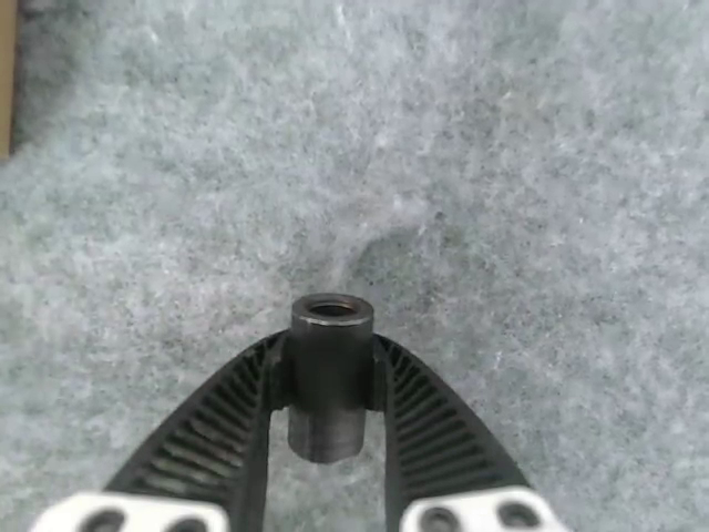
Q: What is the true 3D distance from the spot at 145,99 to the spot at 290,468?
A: About 10.3 cm.
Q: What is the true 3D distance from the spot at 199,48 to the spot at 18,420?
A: About 10.5 cm.
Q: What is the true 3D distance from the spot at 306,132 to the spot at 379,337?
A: About 5.7 cm.
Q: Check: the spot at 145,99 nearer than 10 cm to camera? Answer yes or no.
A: no
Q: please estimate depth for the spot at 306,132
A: It's about 13.2 cm away.
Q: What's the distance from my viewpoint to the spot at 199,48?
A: It's about 13.0 cm away.
